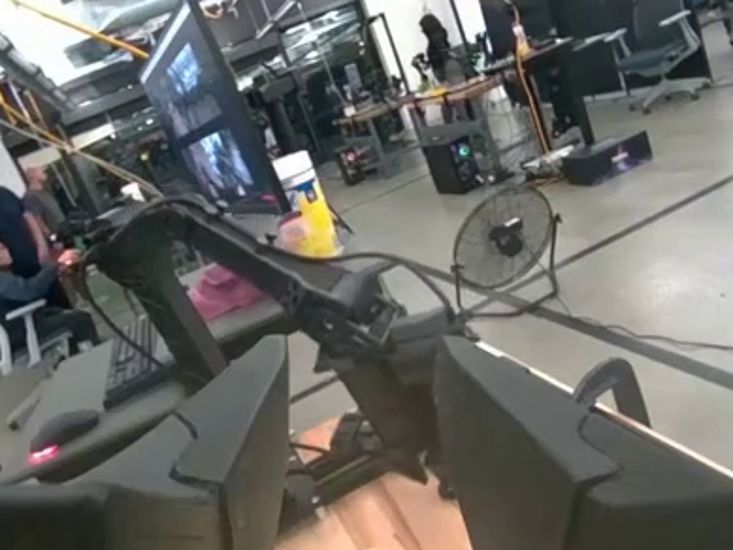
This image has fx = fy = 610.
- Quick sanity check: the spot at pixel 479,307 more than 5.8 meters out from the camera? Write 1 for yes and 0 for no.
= 0
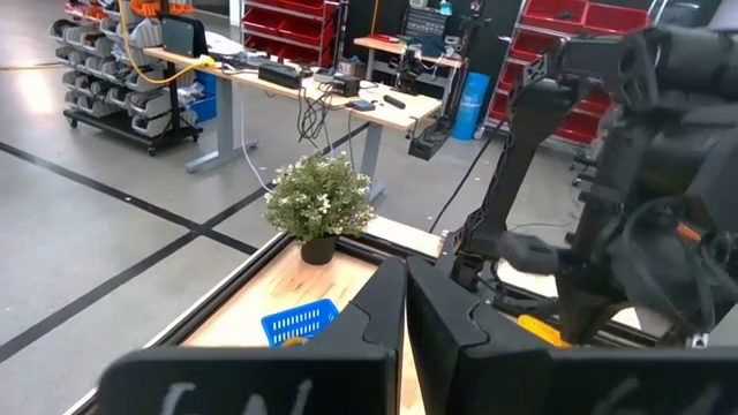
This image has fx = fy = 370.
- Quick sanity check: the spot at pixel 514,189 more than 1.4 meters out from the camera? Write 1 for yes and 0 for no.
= 0
